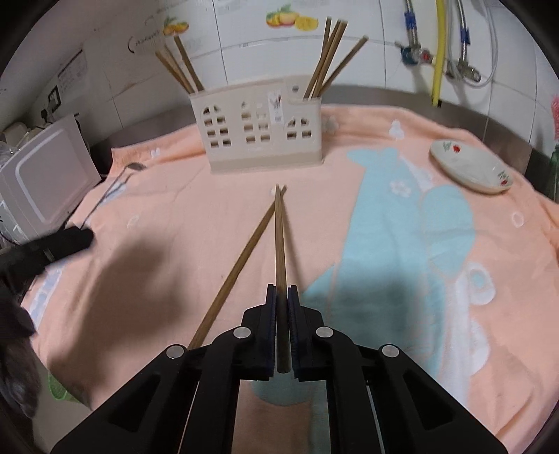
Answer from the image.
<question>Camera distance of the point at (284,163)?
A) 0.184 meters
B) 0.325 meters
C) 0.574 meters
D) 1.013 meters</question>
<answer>B</answer>
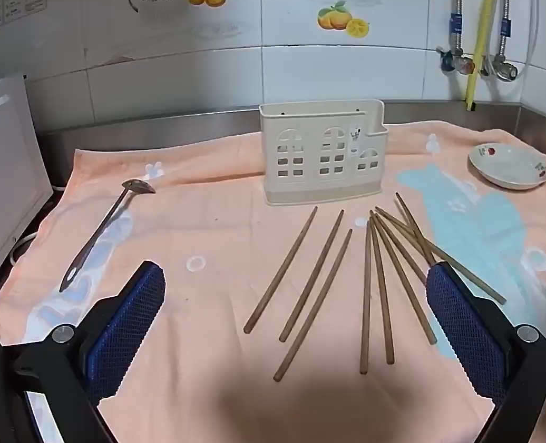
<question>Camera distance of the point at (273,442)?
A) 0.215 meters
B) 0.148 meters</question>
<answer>A</answer>
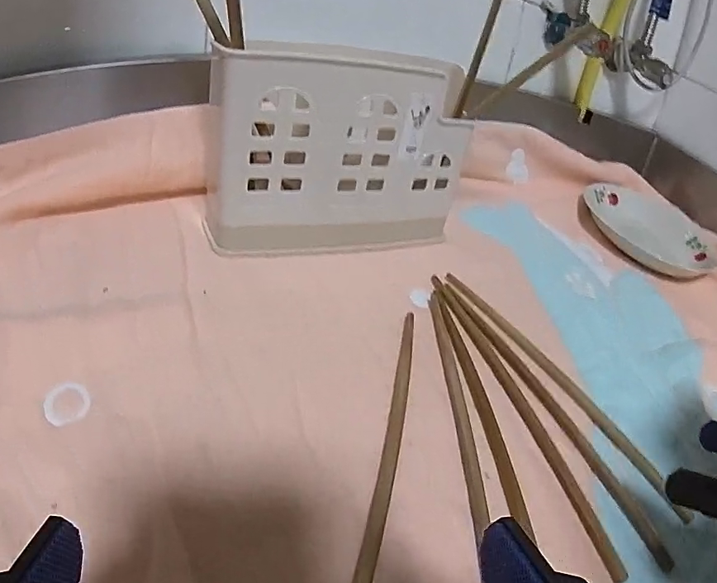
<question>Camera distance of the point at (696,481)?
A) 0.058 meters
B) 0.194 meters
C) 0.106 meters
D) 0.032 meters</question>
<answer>B</answer>
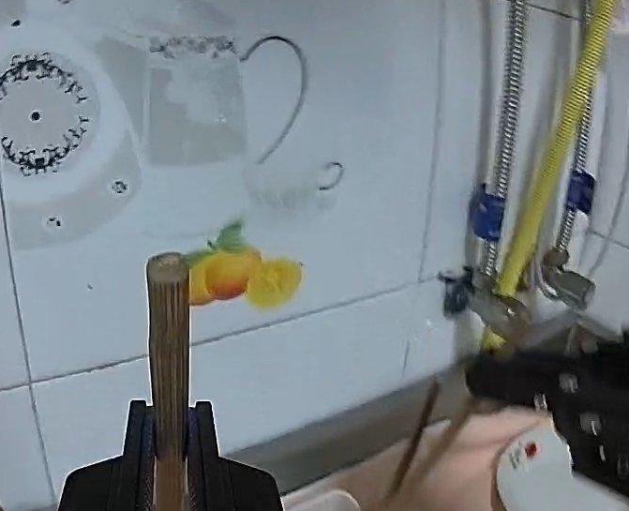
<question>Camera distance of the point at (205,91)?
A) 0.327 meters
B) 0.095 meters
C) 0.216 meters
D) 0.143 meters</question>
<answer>A</answer>
